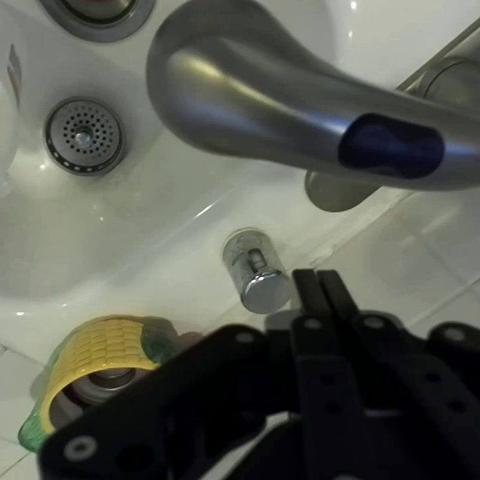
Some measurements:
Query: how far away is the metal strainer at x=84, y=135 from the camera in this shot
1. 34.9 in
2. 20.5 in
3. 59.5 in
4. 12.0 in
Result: 2
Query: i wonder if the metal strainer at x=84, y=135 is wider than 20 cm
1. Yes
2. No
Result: 2
